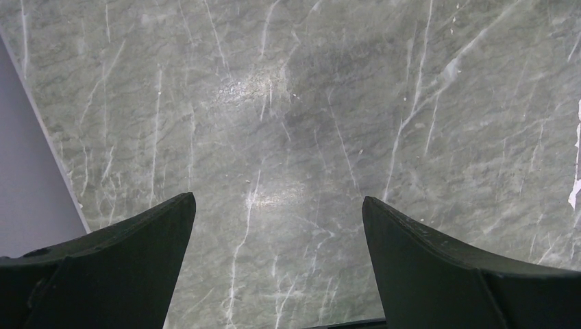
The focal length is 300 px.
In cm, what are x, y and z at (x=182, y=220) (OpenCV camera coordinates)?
(-4.9, 2.5, 13.5)

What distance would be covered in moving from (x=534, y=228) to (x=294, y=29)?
0.31 m

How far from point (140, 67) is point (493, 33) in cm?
31.6

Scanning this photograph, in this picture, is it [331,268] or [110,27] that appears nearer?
[110,27]

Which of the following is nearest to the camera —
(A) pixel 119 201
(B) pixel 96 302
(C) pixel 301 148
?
(B) pixel 96 302

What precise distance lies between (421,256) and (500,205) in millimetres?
277

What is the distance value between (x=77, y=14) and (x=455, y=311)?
0.34 m

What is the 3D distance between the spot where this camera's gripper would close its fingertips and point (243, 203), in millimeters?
164

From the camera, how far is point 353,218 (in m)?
0.31

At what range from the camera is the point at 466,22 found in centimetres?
25.2

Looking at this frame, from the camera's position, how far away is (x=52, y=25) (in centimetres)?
26.4

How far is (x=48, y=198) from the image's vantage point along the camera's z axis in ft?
1.02

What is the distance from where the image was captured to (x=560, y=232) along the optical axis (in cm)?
30.3

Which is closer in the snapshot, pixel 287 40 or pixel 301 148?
pixel 287 40

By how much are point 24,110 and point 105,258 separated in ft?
1.02

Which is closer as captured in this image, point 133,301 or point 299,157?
point 133,301

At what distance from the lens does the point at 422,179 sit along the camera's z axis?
11.52 inches

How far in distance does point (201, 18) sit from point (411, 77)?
0.19m

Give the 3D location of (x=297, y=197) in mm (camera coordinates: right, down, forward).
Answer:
(7, 32, 303)

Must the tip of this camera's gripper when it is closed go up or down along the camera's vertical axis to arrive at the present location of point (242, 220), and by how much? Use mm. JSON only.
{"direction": "down", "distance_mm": 39}

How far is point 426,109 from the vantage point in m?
0.27

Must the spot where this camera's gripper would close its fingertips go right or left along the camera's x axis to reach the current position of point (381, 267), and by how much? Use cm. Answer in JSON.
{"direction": "right", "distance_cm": 4.3}

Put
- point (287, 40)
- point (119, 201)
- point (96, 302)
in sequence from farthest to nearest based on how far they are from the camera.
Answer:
point (119, 201), point (287, 40), point (96, 302)

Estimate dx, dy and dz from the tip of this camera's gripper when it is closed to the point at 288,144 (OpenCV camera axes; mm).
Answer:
(4, -38, 138)

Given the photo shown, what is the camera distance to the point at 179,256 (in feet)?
0.43

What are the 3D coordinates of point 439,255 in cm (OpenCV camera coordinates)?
(3.9, 2.3, 7.6)

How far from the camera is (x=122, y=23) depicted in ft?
0.86
